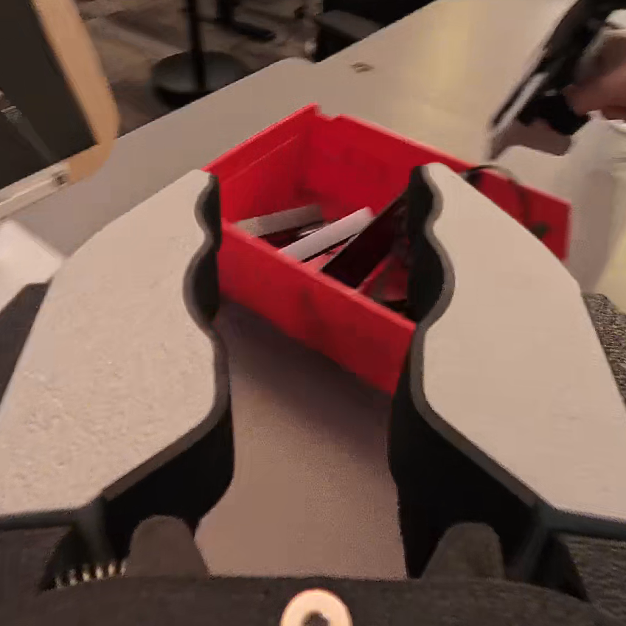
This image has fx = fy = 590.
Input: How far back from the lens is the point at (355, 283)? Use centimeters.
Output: 54.8 cm
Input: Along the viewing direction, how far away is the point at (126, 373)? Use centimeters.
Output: 8.0 cm
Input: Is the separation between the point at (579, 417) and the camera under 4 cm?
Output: no
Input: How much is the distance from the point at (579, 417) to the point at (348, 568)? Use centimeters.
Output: 36.1 cm
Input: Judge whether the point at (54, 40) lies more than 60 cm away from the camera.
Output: no
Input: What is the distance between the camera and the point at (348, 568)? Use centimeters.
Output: 40.7 cm
